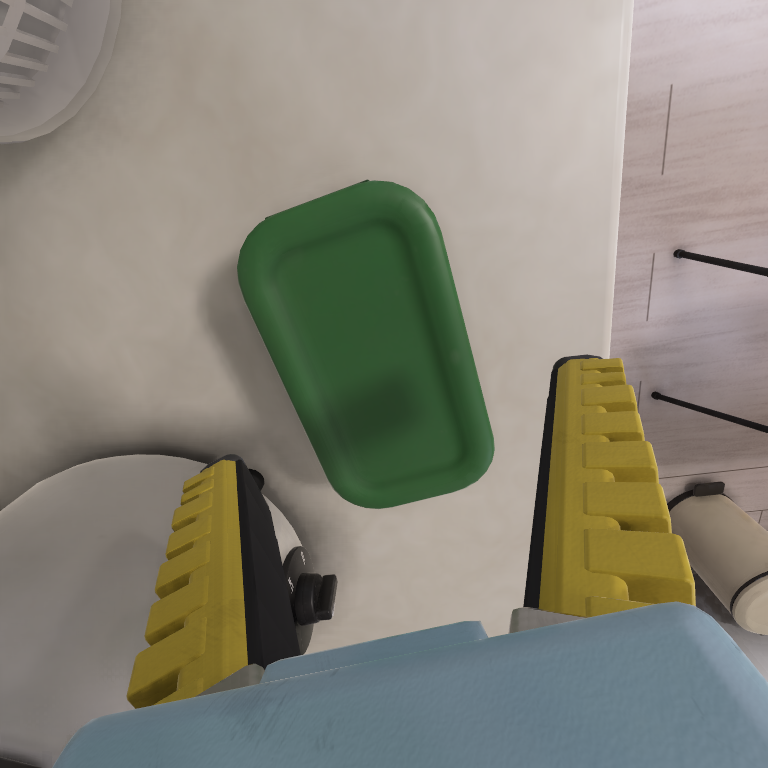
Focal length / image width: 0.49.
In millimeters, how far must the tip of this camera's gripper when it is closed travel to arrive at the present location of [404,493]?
101

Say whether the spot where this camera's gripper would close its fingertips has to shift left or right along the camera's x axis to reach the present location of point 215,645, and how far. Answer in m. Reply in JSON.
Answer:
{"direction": "left", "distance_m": 0.034}

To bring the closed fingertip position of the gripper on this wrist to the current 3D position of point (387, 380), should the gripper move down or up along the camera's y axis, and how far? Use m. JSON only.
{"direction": "up", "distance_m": 0.023}

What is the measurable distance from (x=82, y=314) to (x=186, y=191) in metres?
0.112

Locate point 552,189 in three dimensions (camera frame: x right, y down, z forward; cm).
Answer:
(9.6, -11.1, 22.6)

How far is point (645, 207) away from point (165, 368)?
4.020 feet

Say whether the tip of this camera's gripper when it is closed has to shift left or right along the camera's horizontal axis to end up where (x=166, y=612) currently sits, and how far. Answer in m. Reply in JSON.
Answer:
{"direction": "left", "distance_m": 0.049}

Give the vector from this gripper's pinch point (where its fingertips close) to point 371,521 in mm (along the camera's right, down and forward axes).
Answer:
(-16, 93, 187)

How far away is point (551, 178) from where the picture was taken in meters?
0.224

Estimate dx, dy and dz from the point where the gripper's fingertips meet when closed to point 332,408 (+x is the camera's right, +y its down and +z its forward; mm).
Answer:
(-33, -7, 75)

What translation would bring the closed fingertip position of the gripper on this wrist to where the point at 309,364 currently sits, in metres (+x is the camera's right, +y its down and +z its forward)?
(-0.044, -0.031, 0.065)

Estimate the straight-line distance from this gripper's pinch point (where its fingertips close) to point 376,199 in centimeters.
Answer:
10.4

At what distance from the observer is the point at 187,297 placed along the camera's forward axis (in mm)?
256

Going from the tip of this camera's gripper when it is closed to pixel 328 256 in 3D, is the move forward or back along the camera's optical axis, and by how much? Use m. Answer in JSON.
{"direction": "forward", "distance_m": 0.044}

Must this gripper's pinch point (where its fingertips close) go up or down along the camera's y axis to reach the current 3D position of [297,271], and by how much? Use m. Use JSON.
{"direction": "up", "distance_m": 0.073}

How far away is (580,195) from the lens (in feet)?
0.744

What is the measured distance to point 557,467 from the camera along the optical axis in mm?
82

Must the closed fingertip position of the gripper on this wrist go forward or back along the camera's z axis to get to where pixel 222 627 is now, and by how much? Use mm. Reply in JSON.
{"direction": "back", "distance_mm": 67}

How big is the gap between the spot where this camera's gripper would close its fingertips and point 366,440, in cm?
8.4

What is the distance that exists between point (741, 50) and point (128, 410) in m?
1.420
